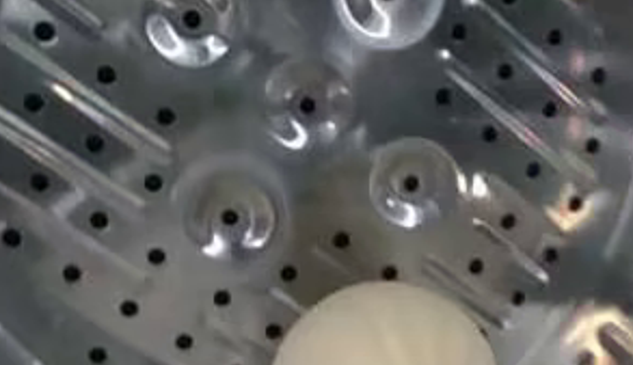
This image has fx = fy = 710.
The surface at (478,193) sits 29 cm from the camera.
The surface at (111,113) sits 27 cm from the camera.
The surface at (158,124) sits 27 cm from the camera.
